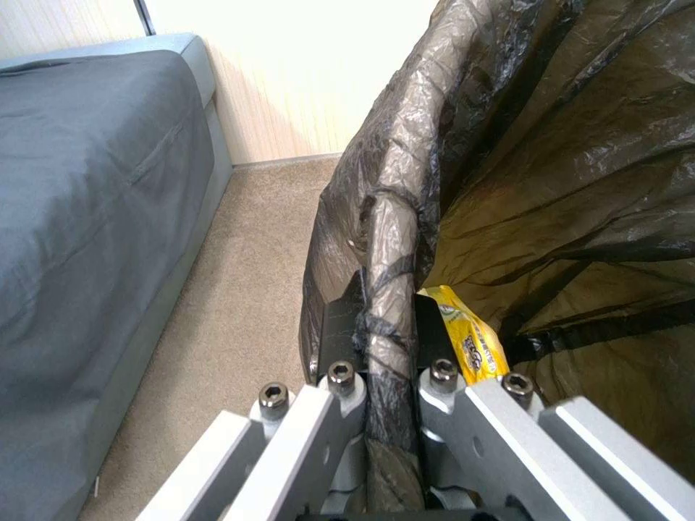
the surface at 502,446 or the surface at 192,308 nearer to camera Answer: the surface at 502,446
Quick check: how far is the surface at 551,33 from the surface at 392,263 (cm)? Roughly is fine. Answer: about 12 centimetres
Distance from camera: which is greater, the surface at 282,74 or the surface at 632,140? Answer: the surface at 282,74
Which is closer: the surface at 630,212, the surface at 392,263? Answer: the surface at 392,263
What is the depth value of the surface at 551,33 (cm)? Roughly is fine. Answer: about 15 centimetres
Work out how far the surface at 630,212 is from the surface at 282,74. [cm] Roughly is fine. Answer: about 82 centimetres
